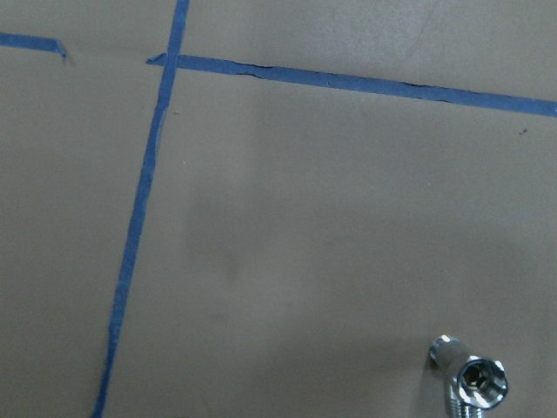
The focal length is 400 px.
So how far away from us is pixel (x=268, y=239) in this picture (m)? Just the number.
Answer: 0.272
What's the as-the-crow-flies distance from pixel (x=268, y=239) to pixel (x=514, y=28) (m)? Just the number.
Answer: 0.216
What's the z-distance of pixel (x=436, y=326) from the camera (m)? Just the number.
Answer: 0.256
